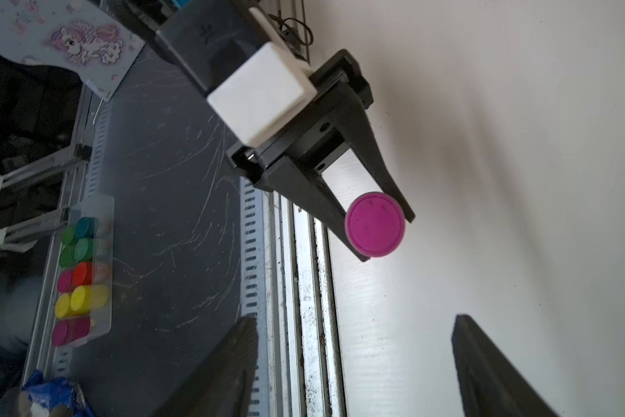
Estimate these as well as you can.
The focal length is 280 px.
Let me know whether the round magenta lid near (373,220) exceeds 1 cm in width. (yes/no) yes
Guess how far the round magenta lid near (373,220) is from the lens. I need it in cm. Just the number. 15.3
